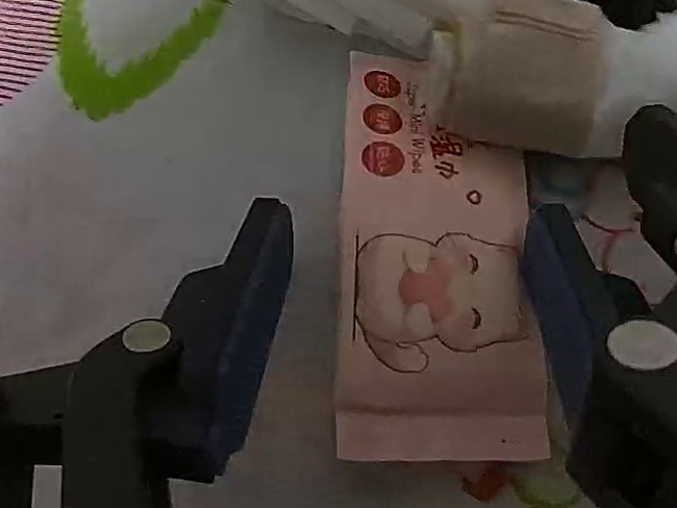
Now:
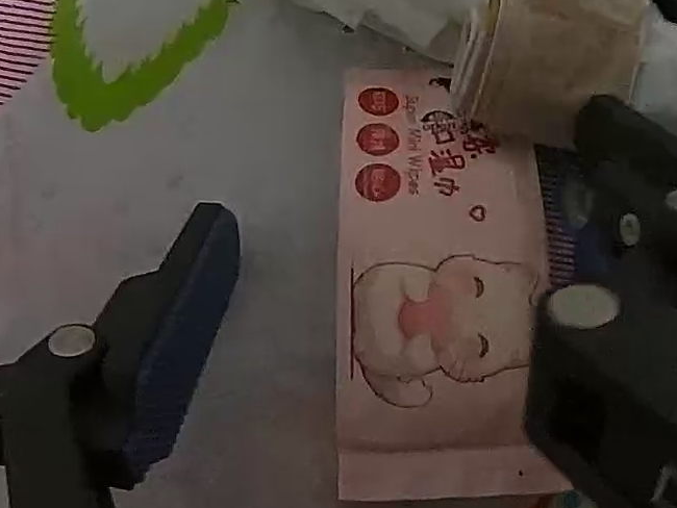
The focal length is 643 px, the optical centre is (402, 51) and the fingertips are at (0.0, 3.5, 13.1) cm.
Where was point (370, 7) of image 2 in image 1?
[359, 14]
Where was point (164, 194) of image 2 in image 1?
[162, 176]
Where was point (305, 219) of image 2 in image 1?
[305, 196]
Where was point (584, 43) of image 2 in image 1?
[552, 50]
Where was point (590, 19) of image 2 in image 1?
[552, 28]
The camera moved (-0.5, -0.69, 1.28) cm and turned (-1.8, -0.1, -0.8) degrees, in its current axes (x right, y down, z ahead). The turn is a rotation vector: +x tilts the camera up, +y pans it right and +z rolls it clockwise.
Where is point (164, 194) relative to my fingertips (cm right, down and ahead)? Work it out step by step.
Match in image 1: (162, 176)
Lens distortion: large, but it mostly cancels out here
Without the rotation = (162, 176) rotated by (1.8, 0.1, 0.8) degrees = (163, 152)
Parallax in y = 152 − 194 = -42 px
Pixels from centre = 152 − 51 = 101 px
Depth = (focal length × move down − pixels from centre × move ahead) / parallax = (643 × (-0.69) − 101 × 1.28) / (-42) = (-443.67 − 129.28) / (-42) = -572.95 / (-42) = 13.6 cm
Right of the camera ≈ -5.4 cm
Down from the camera ≈ 3.2 cm
Offset = (right, down, depth) − fingertips = (-5.4, 3.2, 13.6) − (0.0, 3.5, 13.1) = (-5.4, -0.3, 0.5) cm
Would closing now pinch that exact spot? no
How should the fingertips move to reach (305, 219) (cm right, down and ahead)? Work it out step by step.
Match in image 1: (305, 196)
Lens distortion: small
Without the rotation = (305, 196) rotated by (1.8, 0.1, 0.8) degrees = (305, 174)
Parallax in y = 174 − 219 = -45 px
Pixels from centre = 174 − 51 = 123 px
Depth = (focal length × move down − pixels from centre × move ahead) / parallax = (643 × (-0.69) − 123 × 1.28) / (-45) = (-443.67 − 157.44) / (-45) = -601.11 / (-45) = 13.4 cm
Right of the camera = (x − centre x) × depth / focal length = (305 − 402) × 13.4 / 643 = -2.0 cm
Down from the camera = (y − centre y) × depth / focal length = (219 − 51) × 13.4 / 643 = 3.5 cm
Offset = (right, down, depth) − fingertips = (-2.0, 3.5, 13.4) − (0.0, 3.5, 13.1) = (-2.0, 0.0, 0.3) cm
Would closing now pinch that exact spot? maybe
